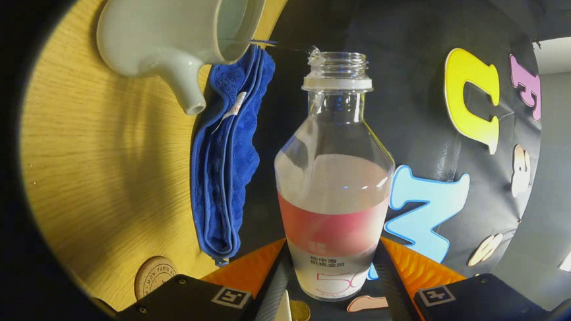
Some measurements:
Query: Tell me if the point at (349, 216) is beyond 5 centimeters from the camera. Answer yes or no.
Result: Yes
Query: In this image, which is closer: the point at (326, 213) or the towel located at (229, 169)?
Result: Of the two, the point at (326, 213) and the towel located at (229, 169), the one nearest the camera is the point at (326, 213).
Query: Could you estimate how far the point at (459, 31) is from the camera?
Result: From where the picture was taken, the point at (459, 31) is about 40.1 centimeters away.
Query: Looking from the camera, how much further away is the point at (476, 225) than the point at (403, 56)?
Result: The depth of the point at (476, 225) exceeds that of the point at (403, 56) by 6.4 centimeters.
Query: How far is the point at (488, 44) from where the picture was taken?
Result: In this image, the depth of the point at (488, 44) is roughly 39.8 centimeters.
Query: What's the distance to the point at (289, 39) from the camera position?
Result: The distance between the lens and the point at (289, 39) is 43.7 centimeters.
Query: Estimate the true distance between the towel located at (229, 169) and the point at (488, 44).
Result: The point at (488, 44) lies at a distance from the towel located at (229, 169) of about 98.5 centimeters.
